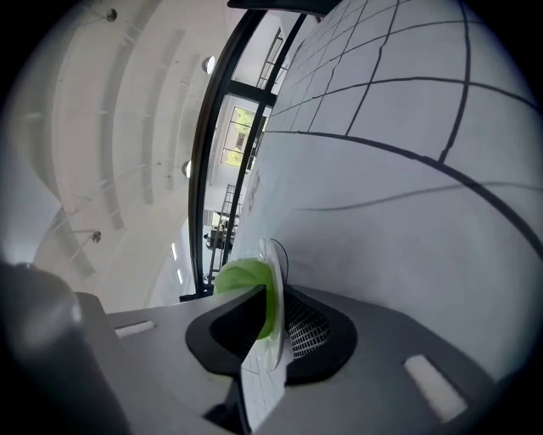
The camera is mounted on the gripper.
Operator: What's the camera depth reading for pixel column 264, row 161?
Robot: It's about 0.30m away.
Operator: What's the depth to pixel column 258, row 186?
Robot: Roughly 0.31m from the viewpoint.
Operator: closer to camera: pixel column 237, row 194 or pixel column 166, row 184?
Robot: Pixel column 237, row 194 is closer to the camera.
